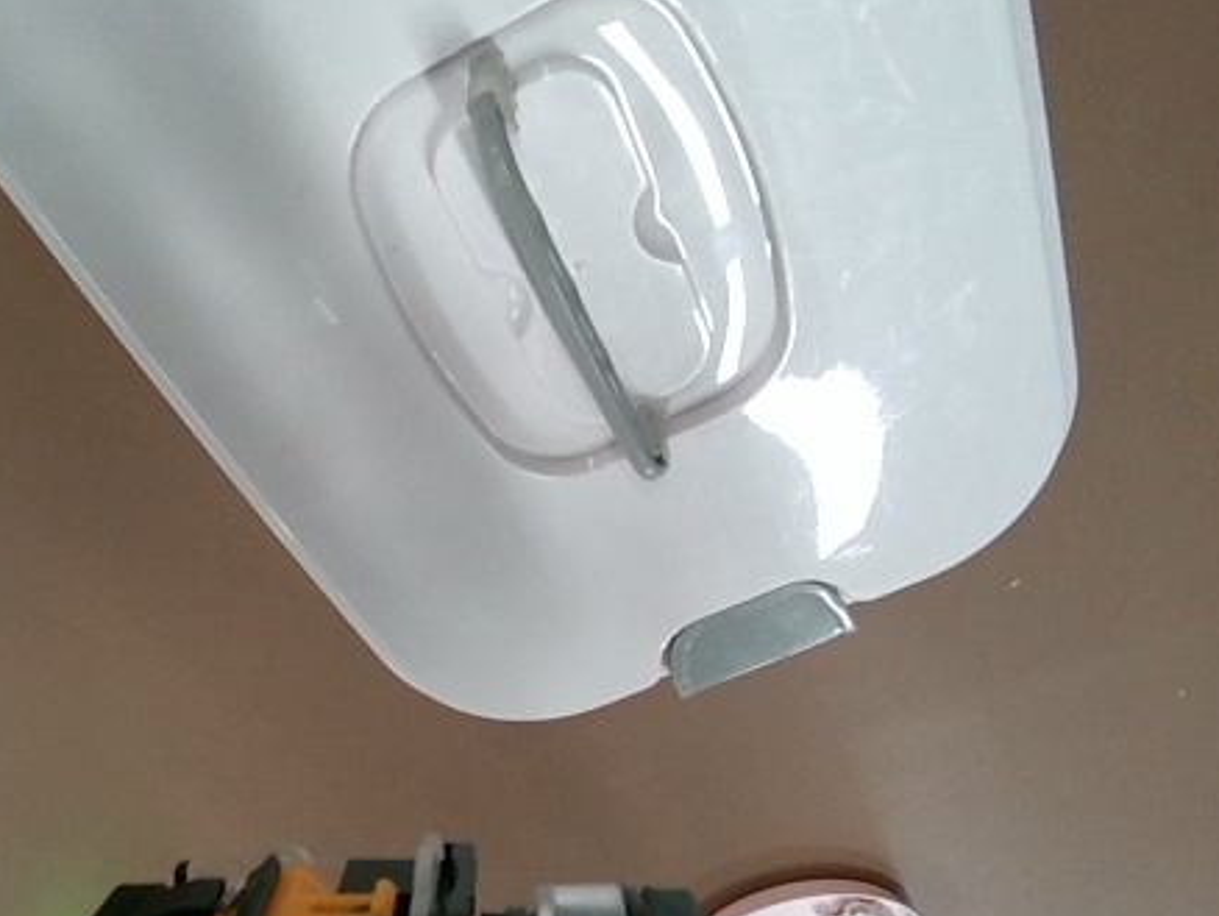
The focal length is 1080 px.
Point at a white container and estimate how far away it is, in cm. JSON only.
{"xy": [772, 90], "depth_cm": 25.9}
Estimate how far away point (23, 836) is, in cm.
65.8
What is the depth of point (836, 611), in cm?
36.7
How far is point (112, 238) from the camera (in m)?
0.272
